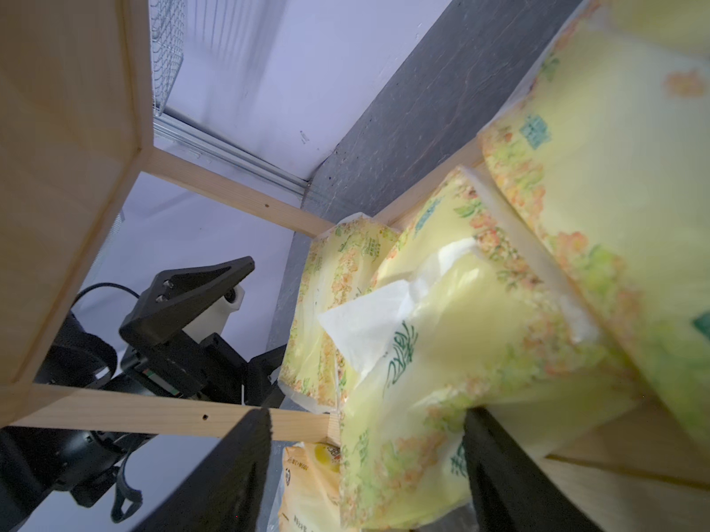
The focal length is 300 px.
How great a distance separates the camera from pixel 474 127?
0.727 ft

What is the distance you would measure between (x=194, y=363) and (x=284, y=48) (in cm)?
43.0

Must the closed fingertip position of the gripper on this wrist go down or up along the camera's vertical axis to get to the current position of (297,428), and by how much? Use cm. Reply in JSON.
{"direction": "down", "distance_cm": 6.6}

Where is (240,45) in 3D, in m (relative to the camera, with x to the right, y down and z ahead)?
(-0.175, -0.317, 0.458)

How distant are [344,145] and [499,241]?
1.473 ft

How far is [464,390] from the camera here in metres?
0.086

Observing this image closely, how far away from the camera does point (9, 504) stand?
0.200m

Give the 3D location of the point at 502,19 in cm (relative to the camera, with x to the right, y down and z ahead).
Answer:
(11.7, -18.3, 22.9)

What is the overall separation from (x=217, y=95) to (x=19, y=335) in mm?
523

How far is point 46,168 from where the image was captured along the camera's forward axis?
135 mm

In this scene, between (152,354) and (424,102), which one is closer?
(152,354)

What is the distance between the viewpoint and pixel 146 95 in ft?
0.623

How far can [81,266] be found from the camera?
0.595 ft

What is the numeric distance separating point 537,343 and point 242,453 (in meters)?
0.082

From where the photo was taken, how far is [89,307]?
1.663 feet

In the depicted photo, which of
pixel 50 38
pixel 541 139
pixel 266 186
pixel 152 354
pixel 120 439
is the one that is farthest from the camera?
pixel 266 186

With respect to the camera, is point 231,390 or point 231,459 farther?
point 231,390

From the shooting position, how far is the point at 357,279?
0.203 metres

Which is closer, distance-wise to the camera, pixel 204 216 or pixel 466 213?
pixel 466 213

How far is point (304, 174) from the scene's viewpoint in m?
0.689

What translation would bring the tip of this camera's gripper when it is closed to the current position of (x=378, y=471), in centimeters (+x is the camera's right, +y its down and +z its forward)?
(0.5, 2.0, 1.3)

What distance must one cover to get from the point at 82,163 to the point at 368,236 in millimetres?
166

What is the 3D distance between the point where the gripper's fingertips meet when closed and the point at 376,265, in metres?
0.124

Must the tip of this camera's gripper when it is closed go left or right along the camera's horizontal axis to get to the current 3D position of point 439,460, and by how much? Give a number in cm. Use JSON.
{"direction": "right", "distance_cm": 2.3}

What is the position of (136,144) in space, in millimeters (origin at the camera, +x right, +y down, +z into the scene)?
(-152, -79, 210)

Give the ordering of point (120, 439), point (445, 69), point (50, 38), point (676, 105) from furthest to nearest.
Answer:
point (445, 69) > point (120, 439) > point (50, 38) > point (676, 105)
